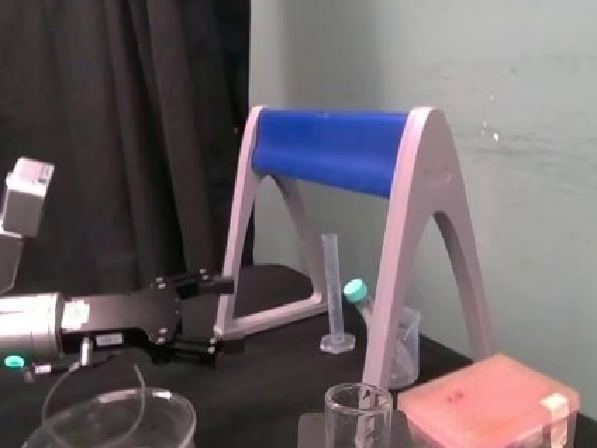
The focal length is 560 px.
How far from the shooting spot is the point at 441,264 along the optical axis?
0.98m

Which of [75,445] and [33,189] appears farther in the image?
[33,189]

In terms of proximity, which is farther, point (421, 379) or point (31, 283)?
point (31, 283)

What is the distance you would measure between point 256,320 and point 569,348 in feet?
1.51

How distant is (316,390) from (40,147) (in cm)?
93.6

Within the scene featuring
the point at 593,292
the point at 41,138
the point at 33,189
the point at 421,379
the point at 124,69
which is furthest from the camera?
the point at 41,138

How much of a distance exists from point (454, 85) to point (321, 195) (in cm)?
52.1

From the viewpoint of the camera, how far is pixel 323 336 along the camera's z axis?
0.67 m

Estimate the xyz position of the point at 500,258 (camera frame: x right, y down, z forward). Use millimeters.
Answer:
(323, 55, 873)

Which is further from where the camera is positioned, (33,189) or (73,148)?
(73,148)

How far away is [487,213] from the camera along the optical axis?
88.0cm

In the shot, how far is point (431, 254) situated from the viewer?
1004 mm

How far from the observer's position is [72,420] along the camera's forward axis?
33.3 cm

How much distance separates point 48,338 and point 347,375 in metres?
0.29

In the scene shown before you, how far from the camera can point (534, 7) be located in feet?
2.42

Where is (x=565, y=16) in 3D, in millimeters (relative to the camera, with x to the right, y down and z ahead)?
(343, -267, 700)

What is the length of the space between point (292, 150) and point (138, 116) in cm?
61.1

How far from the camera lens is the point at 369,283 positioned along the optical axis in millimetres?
1243

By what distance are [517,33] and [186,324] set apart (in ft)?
1.99

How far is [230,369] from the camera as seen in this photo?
0.61 metres

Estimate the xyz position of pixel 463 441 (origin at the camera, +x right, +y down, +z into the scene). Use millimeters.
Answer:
(116, 152, 379)

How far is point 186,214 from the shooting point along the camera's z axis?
1.04 meters

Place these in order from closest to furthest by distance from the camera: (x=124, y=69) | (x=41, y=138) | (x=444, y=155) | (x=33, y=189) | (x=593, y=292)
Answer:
1. (x=33, y=189)
2. (x=444, y=155)
3. (x=593, y=292)
4. (x=124, y=69)
5. (x=41, y=138)
